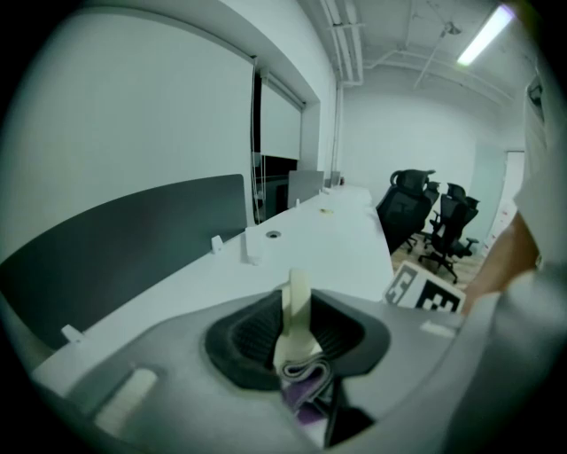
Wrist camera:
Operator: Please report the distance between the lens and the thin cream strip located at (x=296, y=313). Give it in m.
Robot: 0.10 metres
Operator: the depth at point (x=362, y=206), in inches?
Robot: 45 inches
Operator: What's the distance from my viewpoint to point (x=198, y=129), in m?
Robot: 0.43 metres
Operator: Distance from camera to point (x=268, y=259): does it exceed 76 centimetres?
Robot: no
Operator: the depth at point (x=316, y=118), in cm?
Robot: 121 centimetres
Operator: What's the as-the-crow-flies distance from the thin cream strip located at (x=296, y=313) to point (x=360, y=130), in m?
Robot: 3.04 metres
